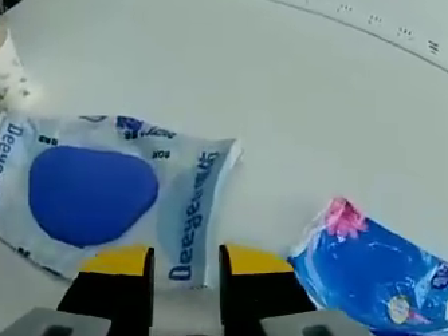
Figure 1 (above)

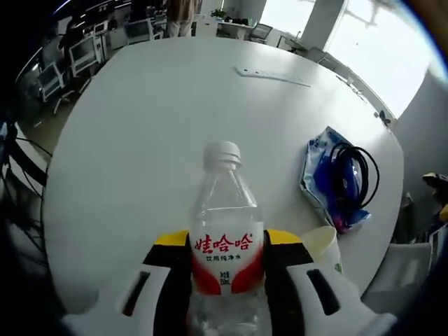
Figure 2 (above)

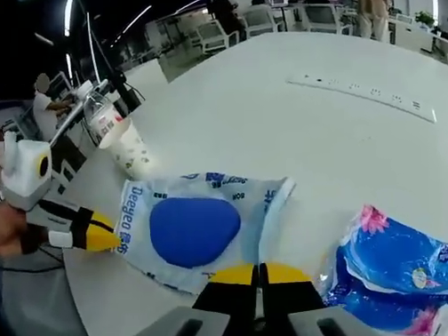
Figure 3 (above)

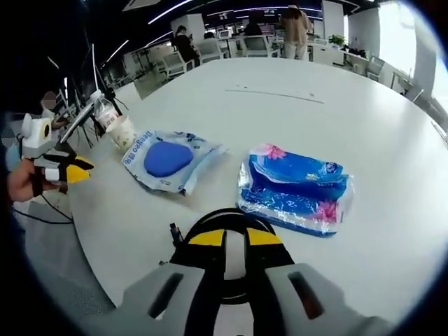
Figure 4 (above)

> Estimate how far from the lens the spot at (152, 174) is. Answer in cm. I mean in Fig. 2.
15.6 centimetres
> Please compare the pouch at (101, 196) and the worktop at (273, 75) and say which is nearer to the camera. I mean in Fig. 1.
the pouch
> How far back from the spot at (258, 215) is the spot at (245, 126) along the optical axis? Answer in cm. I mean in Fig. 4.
11.7 centimetres
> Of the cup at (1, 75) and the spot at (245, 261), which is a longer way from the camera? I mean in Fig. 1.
the cup at (1, 75)
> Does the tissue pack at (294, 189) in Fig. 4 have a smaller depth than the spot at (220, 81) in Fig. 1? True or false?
true
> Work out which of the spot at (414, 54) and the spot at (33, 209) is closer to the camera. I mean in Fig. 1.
the spot at (33, 209)
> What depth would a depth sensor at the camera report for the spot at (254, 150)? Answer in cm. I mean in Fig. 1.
20.4 centimetres
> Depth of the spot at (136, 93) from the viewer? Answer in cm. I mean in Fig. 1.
23.9 centimetres
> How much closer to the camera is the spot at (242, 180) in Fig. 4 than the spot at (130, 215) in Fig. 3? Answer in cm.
4.5 centimetres
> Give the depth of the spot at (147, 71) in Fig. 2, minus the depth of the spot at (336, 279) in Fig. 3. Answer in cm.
18.7 centimetres
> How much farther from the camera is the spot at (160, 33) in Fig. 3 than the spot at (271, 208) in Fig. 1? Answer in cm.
386.5 centimetres
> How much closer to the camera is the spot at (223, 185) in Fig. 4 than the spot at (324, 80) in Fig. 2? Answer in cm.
38.2 centimetres
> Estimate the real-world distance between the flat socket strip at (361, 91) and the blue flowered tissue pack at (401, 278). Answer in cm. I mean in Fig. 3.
29.9 centimetres
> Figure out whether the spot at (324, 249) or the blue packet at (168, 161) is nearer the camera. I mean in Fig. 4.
the spot at (324, 249)
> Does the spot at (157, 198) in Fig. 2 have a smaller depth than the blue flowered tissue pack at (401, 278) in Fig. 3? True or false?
false
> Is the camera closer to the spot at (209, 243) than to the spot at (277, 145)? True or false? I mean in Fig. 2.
true
